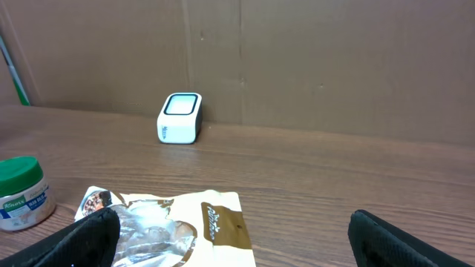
### Will a move to the left bring the gripper farther from the green-lidded jar?
Options: No | Yes
No

### Which horizontal way, in image terms, does the green round cap @ (20,169) need to be moved to align with the gripper?
Options: left | right
right

### If the camera-carrying gripper advances 100 millimeters, do the fingertips stop short of the point even with the green round cap @ (20,169)?
Options: No | Yes
Yes

